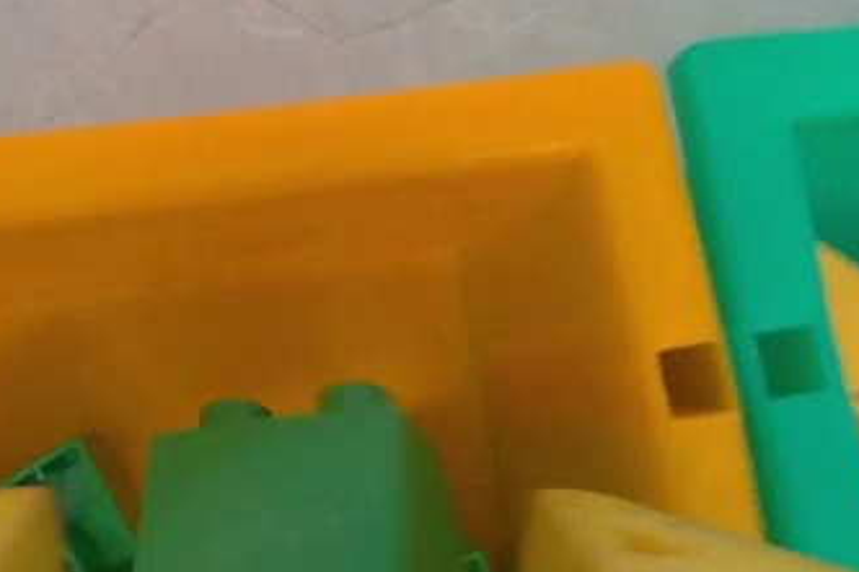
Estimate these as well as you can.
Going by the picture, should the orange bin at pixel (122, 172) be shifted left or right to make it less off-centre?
Right.
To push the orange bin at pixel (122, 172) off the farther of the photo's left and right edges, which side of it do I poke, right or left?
Left.
